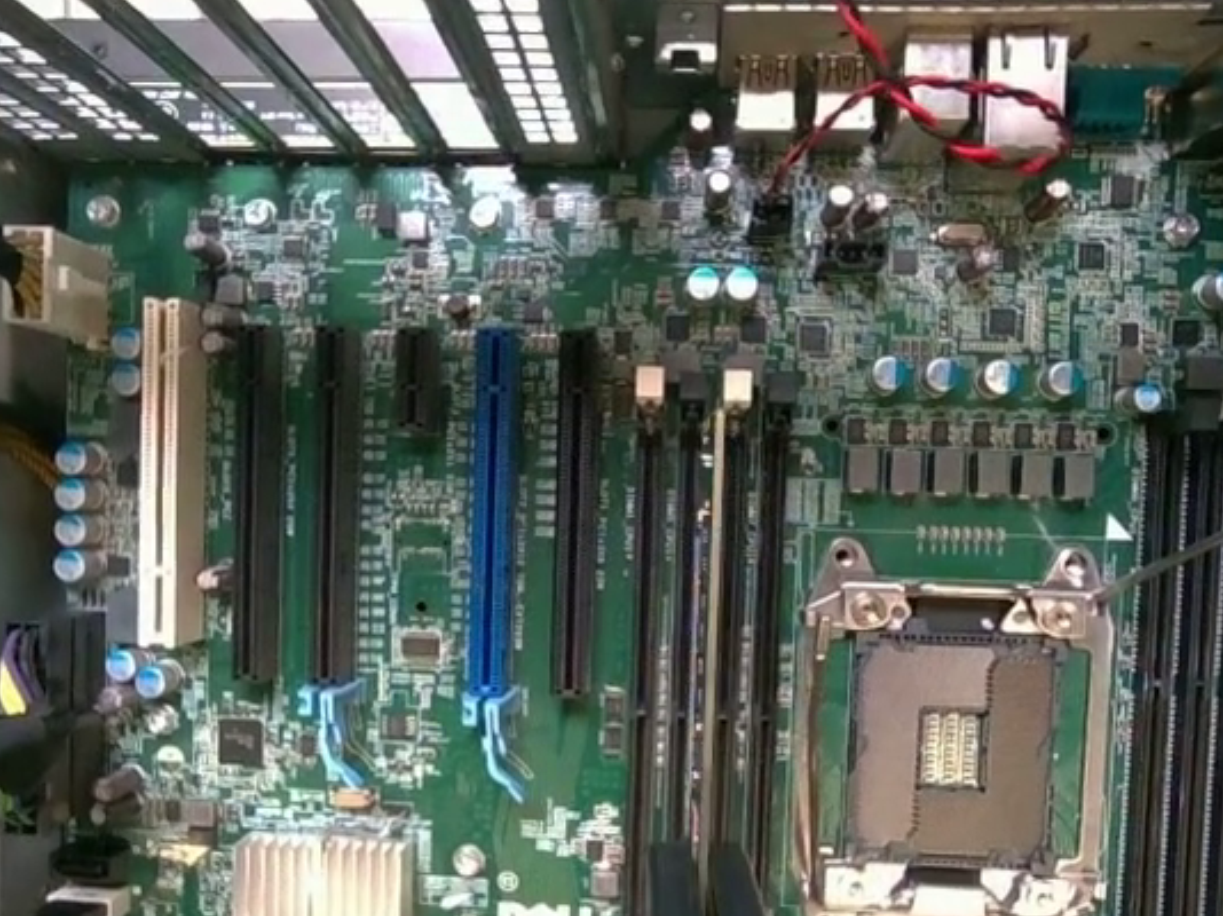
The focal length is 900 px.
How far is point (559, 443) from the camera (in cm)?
22.1
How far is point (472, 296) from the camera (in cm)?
22.9
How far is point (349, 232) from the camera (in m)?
0.230
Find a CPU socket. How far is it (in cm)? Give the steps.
Pixel: (953, 745)
Opposite edges: (792, 745), (1108, 760)
Span in the image = √((1108 - 792)² + (760 - 745)²) = 316 px
Real span ≈ 7.9 cm
Distance from the camera = focal length · real span / span in the image = 900 · 7.9 / 316 = 22.5 cm
